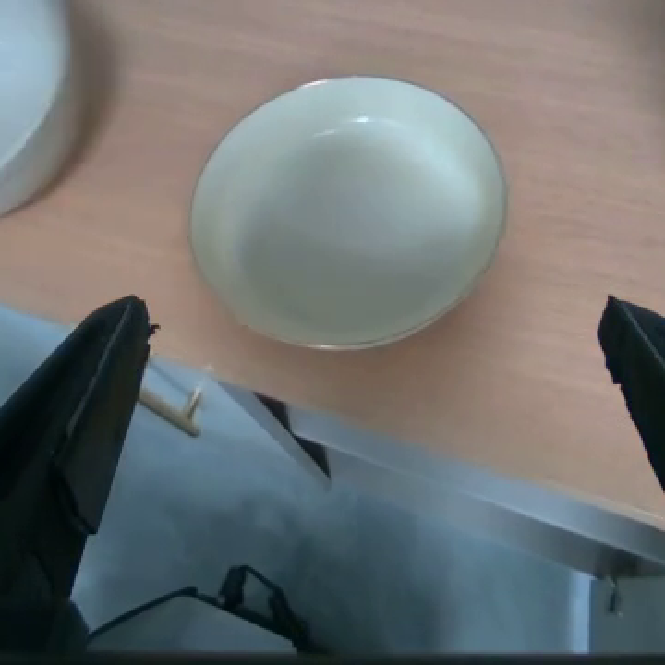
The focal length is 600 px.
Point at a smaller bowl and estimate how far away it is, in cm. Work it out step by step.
Location: (346, 229)
Opposite edges: (193, 213), (503, 213)
Size in the image = 503 - 193 = 310 px
Actual size ≈ 15.4 cm
Depth = focal length · actual size / size in the image = 600 · 15.4 / 310 = 29.8 cm
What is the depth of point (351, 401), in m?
0.268
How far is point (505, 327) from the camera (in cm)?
27.4
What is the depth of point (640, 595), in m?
0.548
